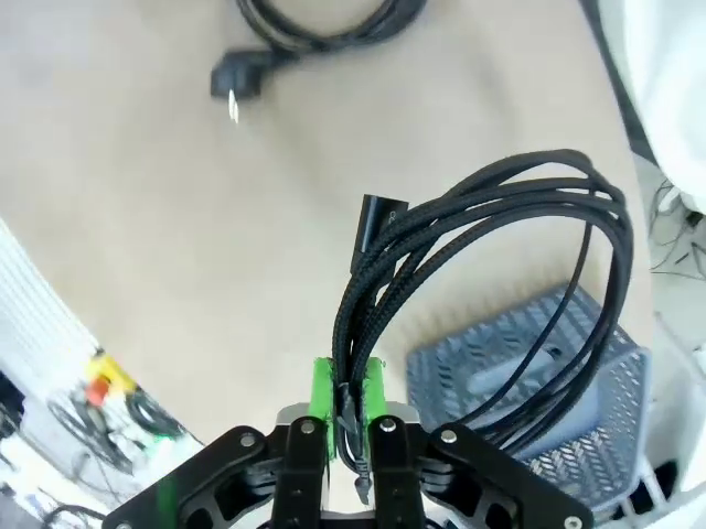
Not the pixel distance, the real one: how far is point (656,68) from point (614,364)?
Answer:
0.221 metres
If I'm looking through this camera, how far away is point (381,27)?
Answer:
0.245 metres
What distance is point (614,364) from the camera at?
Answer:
0.249 metres
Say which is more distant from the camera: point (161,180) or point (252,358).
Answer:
Point (252,358)
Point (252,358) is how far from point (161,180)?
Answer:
0.203 metres
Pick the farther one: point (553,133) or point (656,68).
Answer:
Point (553,133)
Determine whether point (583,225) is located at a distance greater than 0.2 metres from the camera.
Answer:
Yes
